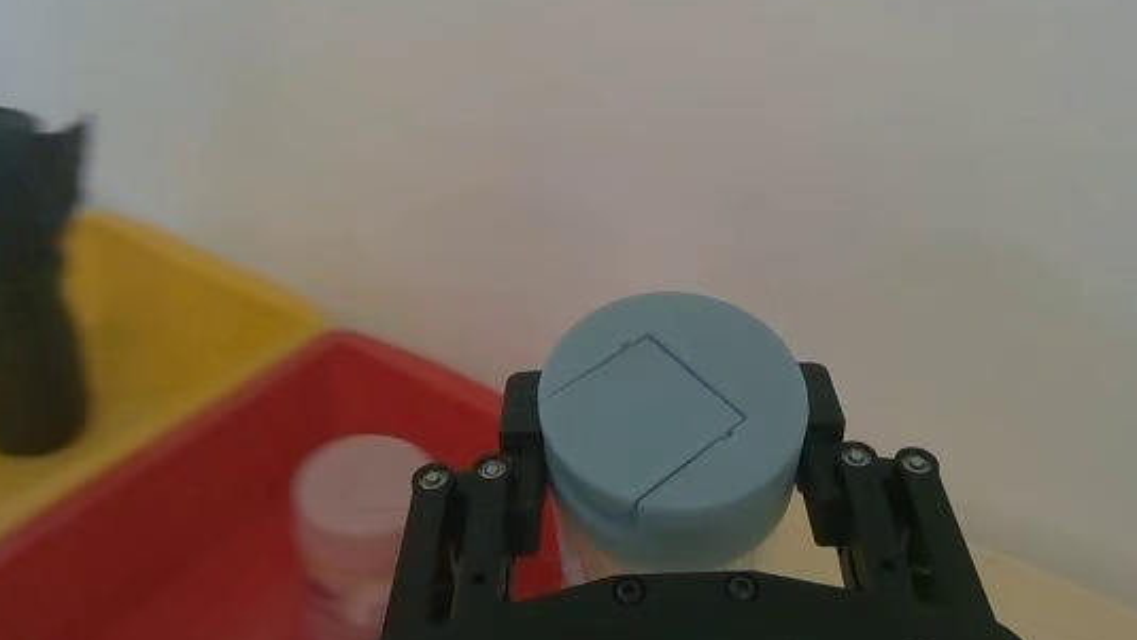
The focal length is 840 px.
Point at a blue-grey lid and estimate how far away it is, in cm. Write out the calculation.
Position in the image: (664, 422)
Edge pixels: (542, 429), (804, 429)
Size in the image = 804 − 542 = 262 px
Real size ≈ 4.7 cm
Distance = focal length × real size / size in the image = 840 × 4.7 / 262 = 15.1 cm
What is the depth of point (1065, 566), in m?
0.373
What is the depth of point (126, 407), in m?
0.419
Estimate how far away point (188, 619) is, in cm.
32.8
